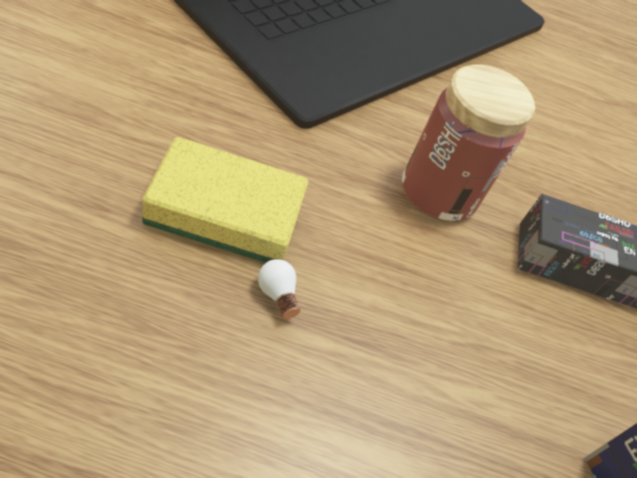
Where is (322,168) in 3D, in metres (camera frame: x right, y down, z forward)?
(0.003, -0.053, 0.508)

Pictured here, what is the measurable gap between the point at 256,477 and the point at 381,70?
0.362m

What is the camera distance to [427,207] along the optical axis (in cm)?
49.2

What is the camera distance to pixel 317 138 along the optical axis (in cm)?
52.6

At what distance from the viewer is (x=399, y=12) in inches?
25.19

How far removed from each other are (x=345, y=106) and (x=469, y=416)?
262 mm

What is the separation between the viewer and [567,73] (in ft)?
2.178

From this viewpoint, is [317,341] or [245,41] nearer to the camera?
[317,341]

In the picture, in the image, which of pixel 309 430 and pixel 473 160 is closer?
pixel 309 430

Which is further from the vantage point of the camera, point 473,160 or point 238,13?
point 238,13

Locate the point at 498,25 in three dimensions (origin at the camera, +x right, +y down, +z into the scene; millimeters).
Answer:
(178, -212, 666)

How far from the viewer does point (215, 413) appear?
0.373 metres

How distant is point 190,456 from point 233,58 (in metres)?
0.331

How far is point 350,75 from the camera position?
1.853 ft

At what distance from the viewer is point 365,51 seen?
59.0cm

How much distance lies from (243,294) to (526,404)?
191 millimetres

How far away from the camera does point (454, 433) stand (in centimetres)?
39.9
